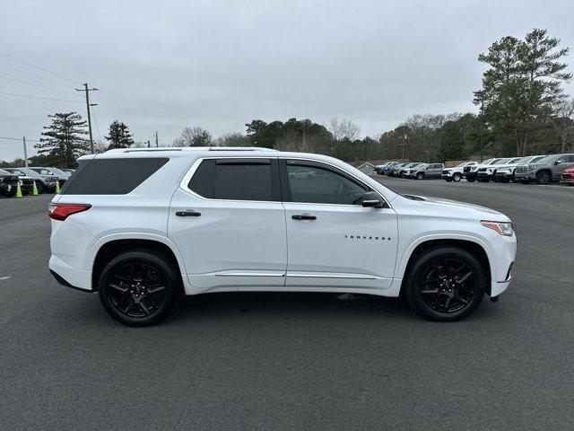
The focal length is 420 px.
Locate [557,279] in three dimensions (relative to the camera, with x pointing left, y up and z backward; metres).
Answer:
(-3.80, -0.90, -5.86)

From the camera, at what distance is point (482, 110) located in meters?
65.4

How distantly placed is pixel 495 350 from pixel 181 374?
2.75 m

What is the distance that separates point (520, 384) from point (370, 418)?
50.6 inches

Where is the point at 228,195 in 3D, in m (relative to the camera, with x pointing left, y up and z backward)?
(0.61, 0.21, -4.30)

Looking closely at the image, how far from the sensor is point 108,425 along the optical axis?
2.73 m

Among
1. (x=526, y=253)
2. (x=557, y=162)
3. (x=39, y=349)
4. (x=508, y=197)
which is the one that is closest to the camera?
(x=39, y=349)

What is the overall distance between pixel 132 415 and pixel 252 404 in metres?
0.82

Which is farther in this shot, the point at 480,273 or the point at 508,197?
the point at 508,197

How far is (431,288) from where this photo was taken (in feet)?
14.4

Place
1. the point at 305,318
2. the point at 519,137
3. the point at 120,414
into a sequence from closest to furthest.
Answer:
the point at 120,414
the point at 305,318
the point at 519,137

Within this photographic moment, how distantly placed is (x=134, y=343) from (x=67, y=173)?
3259 cm

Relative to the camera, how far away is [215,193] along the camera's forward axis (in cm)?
430

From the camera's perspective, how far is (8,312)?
4766 mm

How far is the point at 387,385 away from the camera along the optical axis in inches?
125

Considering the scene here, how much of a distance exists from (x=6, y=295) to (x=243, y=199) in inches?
139

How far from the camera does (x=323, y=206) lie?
4227mm

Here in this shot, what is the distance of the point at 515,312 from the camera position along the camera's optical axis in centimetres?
463

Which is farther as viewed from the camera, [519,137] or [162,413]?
[519,137]

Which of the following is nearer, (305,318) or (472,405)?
(472,405)

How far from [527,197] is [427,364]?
1687cm

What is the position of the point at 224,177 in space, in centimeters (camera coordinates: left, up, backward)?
(65, 40, -437)

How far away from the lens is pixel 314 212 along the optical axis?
4176 millimetres
